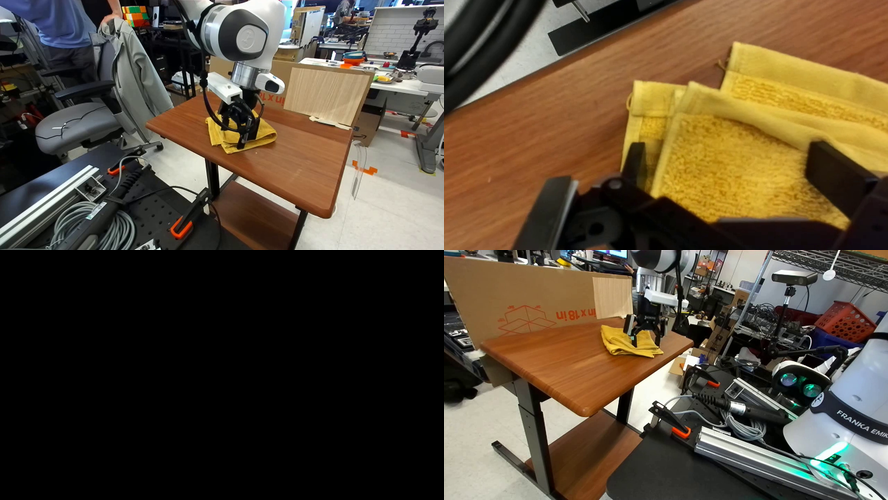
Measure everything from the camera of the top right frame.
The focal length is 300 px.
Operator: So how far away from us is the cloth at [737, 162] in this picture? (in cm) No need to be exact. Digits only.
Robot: 16
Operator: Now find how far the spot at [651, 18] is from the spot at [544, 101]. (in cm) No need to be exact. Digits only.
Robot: 7
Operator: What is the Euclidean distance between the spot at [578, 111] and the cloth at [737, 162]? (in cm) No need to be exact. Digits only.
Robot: 9
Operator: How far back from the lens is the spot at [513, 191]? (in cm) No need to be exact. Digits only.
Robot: 16
